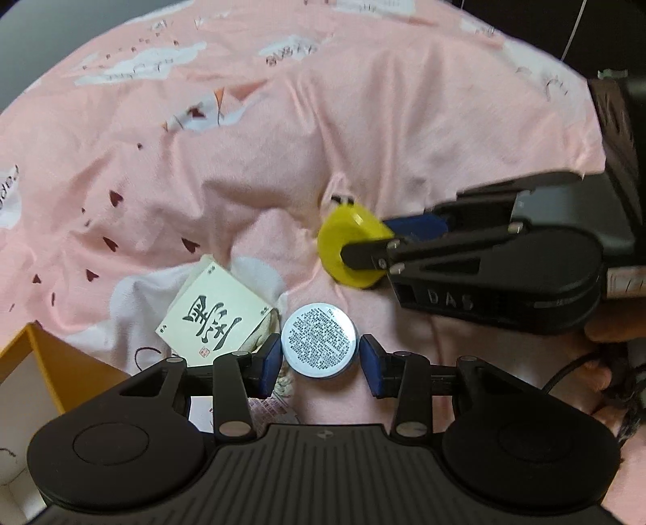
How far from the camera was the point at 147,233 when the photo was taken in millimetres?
191

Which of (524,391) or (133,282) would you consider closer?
(524,391)

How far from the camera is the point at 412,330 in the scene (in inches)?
6.73

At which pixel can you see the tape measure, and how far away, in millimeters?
(334, 240), 188 millimeters

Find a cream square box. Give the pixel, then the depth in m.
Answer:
[213,316], 0.182 m

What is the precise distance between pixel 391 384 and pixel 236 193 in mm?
156

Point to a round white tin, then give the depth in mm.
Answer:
[319, 345], 143 mm

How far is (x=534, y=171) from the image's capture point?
0.470ft

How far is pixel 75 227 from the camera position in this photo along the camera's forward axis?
18.1 cm

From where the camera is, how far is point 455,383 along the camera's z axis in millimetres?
92

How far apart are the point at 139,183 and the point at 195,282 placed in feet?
0.29

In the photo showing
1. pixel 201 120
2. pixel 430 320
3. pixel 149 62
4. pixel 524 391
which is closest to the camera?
pixel 524 391

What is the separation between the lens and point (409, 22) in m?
0.46

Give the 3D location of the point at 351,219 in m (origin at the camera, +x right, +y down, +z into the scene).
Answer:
(0.017, -0.030, 0.176)

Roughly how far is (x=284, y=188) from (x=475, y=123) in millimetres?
138

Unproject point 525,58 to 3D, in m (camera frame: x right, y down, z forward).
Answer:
(0.254, -0.266, 0.242)

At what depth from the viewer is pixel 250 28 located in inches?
16.92

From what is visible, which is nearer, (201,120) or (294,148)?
(294,148)

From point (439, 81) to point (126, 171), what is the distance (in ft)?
0.81

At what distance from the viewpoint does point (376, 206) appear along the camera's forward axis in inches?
8.03
